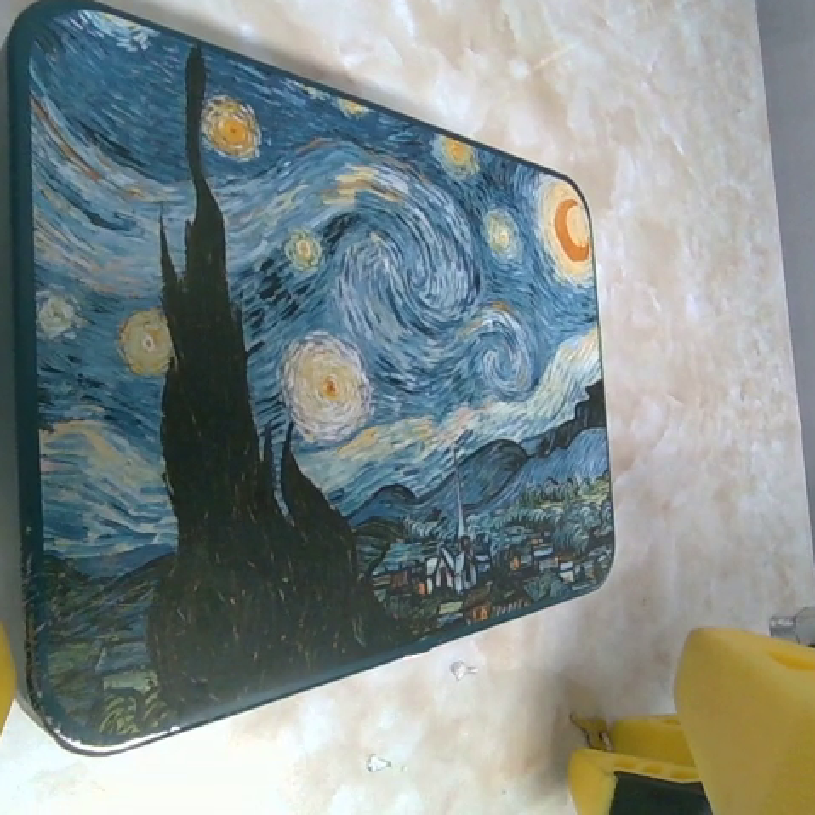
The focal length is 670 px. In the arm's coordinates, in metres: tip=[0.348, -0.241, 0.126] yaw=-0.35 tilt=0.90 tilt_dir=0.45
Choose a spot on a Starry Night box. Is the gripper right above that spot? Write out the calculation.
Starry Night box: at (279, 385)
Spot straight below the gripper: (211, 622)
Gap right in the image ≈ 0.013 m
Gap up in the image ≈ 0.045 m
Image right, in the arm's axes = (cos(yaw), sin(yaw)) = (cos(-0.35), sin(-0.35)) = (0.939, -0.343)
Image up, in the arm's axes = (-sin(yaw), cos(yaw)) = (0.343, 0.939)
Move = gap right × image right + gap up × image up = 0.013 × (0.939, -0.343) + 0.045 × (0.343, 0.939) = (0.028, 0.038) m
Target = tip + move = (0.348, -0.241) + (0.028, 0.038) = (0.376, -0.203) m
Length of the move = √(0.028² + 0.038²) = 0.047 m
Lined up (within 0.02 m)? 0.047 ≥ 0.02, so no
